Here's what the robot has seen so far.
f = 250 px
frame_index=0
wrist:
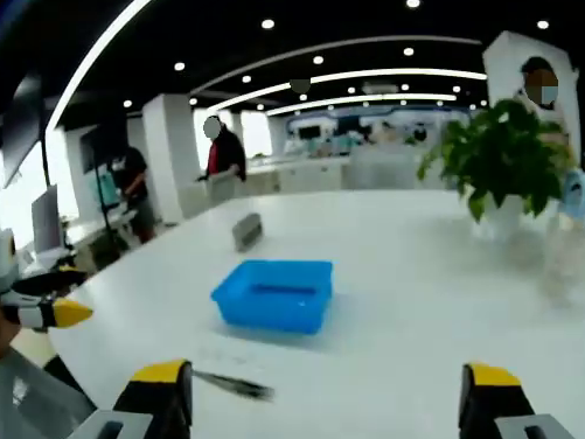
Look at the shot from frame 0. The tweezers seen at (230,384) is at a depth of 9.6 in.
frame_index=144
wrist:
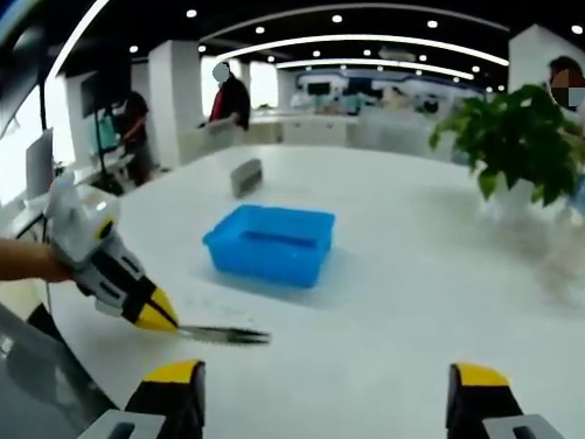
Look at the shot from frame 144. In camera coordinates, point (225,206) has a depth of 22.7 in.
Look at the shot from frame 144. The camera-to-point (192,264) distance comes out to 14.9 in.
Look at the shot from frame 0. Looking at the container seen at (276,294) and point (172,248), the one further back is point (172,248).
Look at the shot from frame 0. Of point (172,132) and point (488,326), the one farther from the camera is point (172,132).
